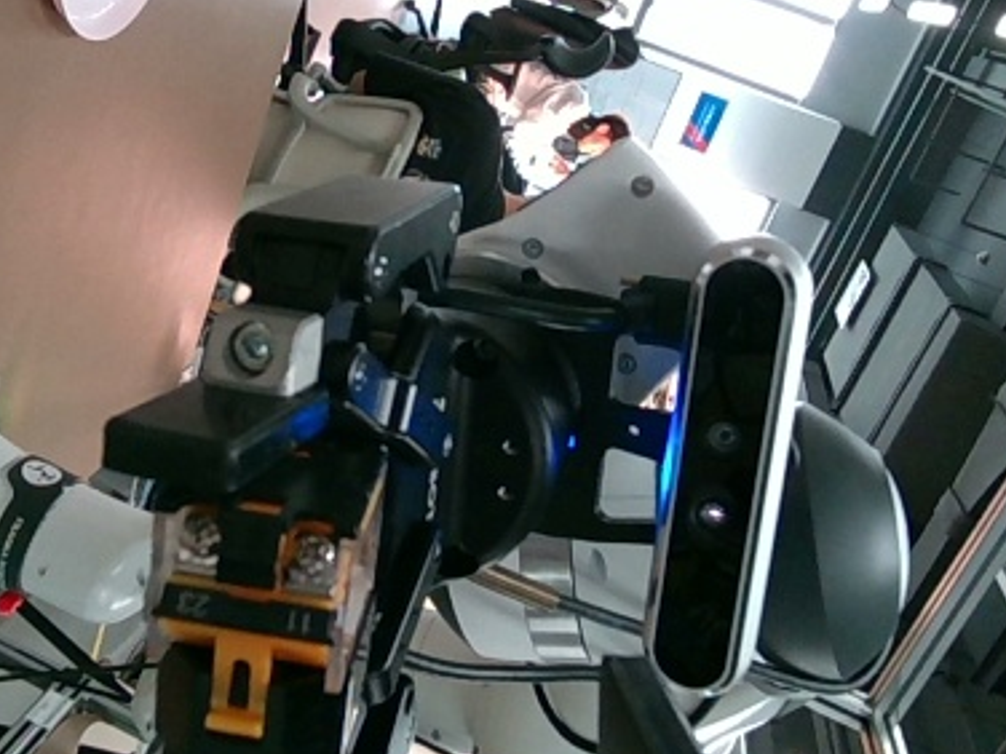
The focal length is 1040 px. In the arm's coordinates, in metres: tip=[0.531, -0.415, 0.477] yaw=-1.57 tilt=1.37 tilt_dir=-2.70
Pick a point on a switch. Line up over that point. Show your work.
Switch: at (263, 637)
Going straight down, the gripper lands at: (299, 678)
Error right in the image ~ 0.003 m
Error up in the image ~ 0.024 m
Image right, in the arm's axes = (cos(yaw), sin(yaw)) = (cos(-1.57), sin(-1.57)) = (0.001, -1.000)
Image up, in the arm's axes = (-sin(yaw), cos(yaw)) = (1.000, 0.001)
Move = error right * image right + error up * image up = 0.003 * (0.001, -1.000) + 0.024 * (1.000, 0.001) = (0.024, -0.003) m
New position = tip + move = (0.531, -0.415) + (0.024, -0.003) = (0.555, -0.418) m
Length of the move = sqrt(0.024**2 + (-0.003)**2) = 0.024 m
Lined up before moving (within 0.02 m)? 0.024 >= 0.02, so no
